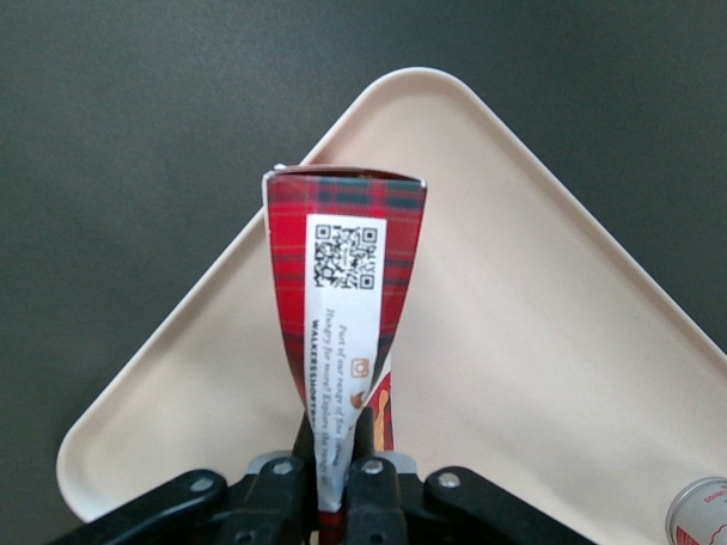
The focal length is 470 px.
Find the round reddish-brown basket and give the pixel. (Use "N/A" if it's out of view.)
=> N/A
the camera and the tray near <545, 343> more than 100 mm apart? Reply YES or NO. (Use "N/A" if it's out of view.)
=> YES.
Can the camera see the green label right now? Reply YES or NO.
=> NO.
